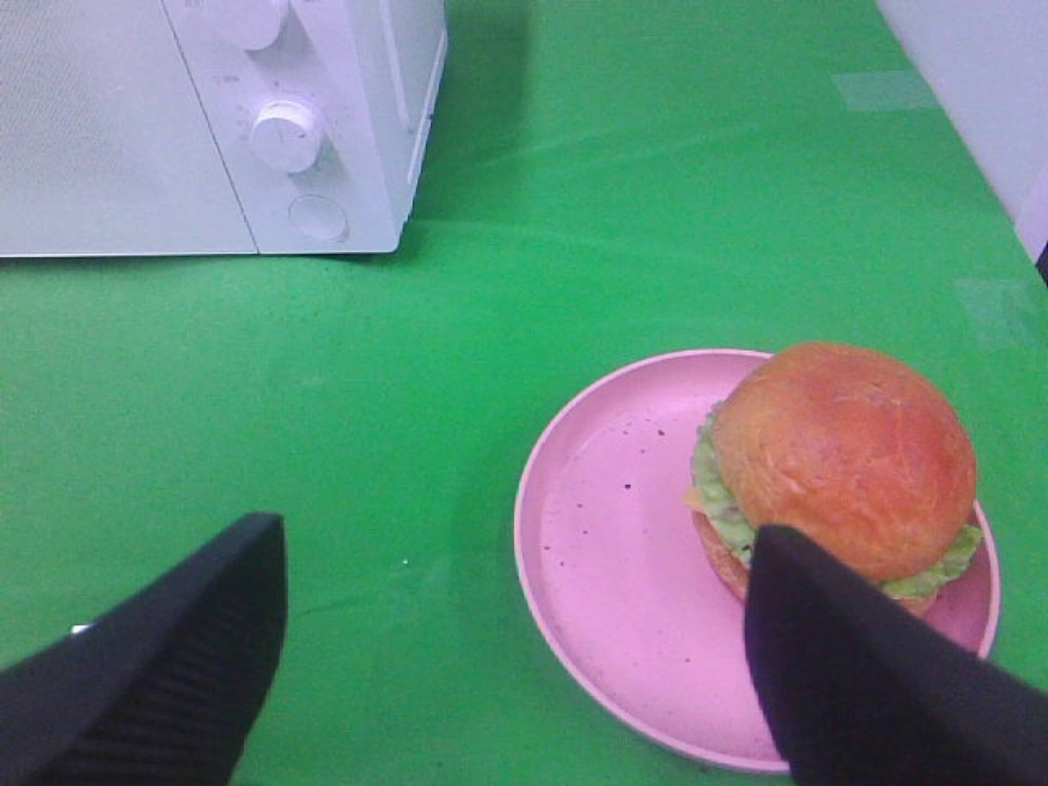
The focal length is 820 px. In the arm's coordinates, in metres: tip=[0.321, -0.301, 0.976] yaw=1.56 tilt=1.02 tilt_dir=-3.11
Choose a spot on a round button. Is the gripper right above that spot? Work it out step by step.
Round button: at (285, 140)
Where the gripper would land: below the picture
Gap right in the picture ≈ -0.142 m
Gap up in the picture ≈ 0.335 m
Picture right, in the arm's axes = (cos(yaw), sin(yaw)) = (cos(1.56), sin(1.56)) = (0.011, 1.000)
Picture up, in the arm's axes = (-sin(yaw), cos(yaw)) = (-1.000, 0.011)
Move = gap right * picture right + gap up * picture up = -0.142 * (0.011, 1.000) + 0.335 * (-1.000, 0.011) = (-0.337, -0.138) m
Target = tip + move = (0.321, -0.301) + (-0.337, -0.138) = (-0.016, -0.439) m
Distance to move = sqrt((-0.337)^2 + (-0.138)^2) = 0.364 m
Lined up (within 0.02 m)? 0.364 >= 0.02, so no
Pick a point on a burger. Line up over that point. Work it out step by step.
Burger: at (835, 442)
Where the gripper would land: below the picture
Gap right in the picture ≈ 0.103 m
Gap up in the picture ≈ 0.118 m
Picture right, in the arm's axes = (cos(yaw), sin(yaw)) = (cos(1.56), sin(1.56)) = (0.011, 1.000)
Picture up, in the arm's axes = (-sin(yaw), cos(yaw)) = (-1.000, 0.011)
Move = gap right * picture right + gap up * picture up = 0.103 * (0.011, 1.000) + 0.118 * (-1.000, 0.011) = (-0.117, 0.104) m
Target = tip + move = (0.321, -0.301) + (-0.117, 0.104) = (0.204, -0.197) m
Distance to move = sqrt((-0.117)^2 + 0.104^2) = 0.157 m
Lined up already (within 0.02 m)? 0.157 >= 0.02, so no
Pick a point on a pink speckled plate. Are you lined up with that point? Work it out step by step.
Pink speckled plate: at (631, 606)
Where the gripper would land: below the picture
Gap right in the picture ≈ 0.032 m
Gap up in the picture ≈ 0.097 m
Picture right, in the arm's axes = (cos(yaw), sin(yaw)) = (cos(1.56), sin(1.56)) = (0.011, 1.000)
Picture up, in the arm's axes = (-sin(yaw), cos(yaw)) = (-1.000, 0.011)
Move = gap right * picture right + gap up * picture up = 0.032 * (0.011, 1.000) + 0.097 * (-1.000, 0.011) = (-0.097, 0.033) m
Target = tip + move = (0.321, -0.301) + (-0.097, 0.033) = (0.224, -0.268) m
Distance to move = sqrt((-0.097)^2 + 0.033^2) = 0.102 m
Lined up (within 0.02 m)? 0.102 >= 0.02, so no
